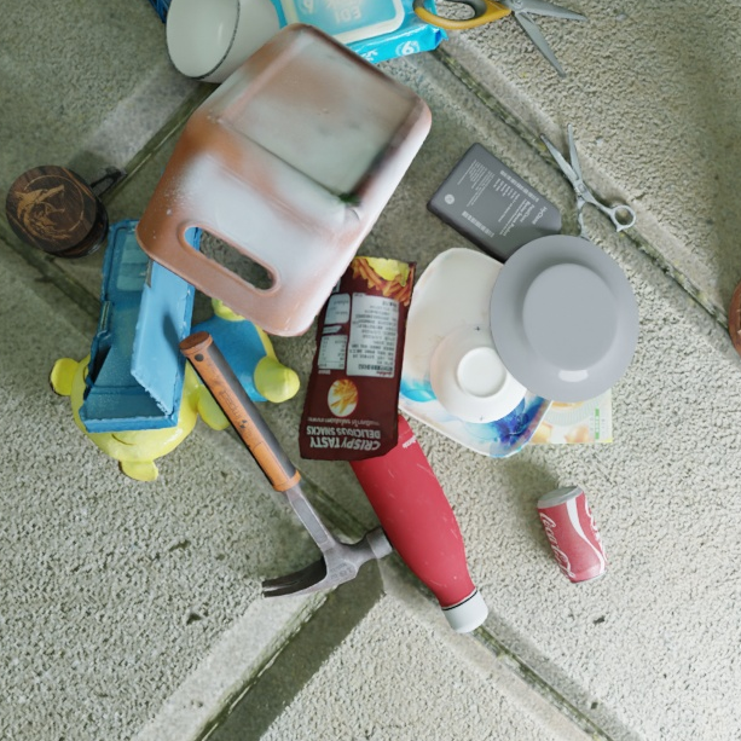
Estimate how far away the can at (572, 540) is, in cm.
119.8
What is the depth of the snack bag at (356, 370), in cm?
112.4
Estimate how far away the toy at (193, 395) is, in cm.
110.8
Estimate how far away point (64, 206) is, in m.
1.04
